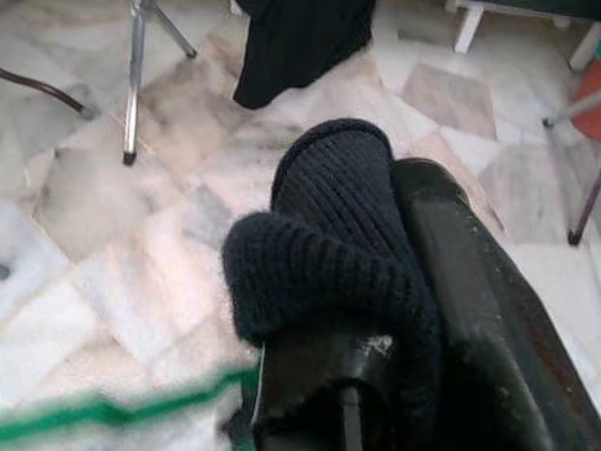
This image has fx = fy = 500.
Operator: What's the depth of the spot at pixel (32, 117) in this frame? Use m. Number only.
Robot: 1.216
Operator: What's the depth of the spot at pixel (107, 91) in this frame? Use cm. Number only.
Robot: 129.9
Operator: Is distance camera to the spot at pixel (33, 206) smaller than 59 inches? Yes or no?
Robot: yes
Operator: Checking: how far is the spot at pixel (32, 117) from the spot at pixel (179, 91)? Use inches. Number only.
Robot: 14.4
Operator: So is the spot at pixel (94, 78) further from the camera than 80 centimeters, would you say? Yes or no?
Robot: yes
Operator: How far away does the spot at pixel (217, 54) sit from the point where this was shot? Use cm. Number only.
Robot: 143.7
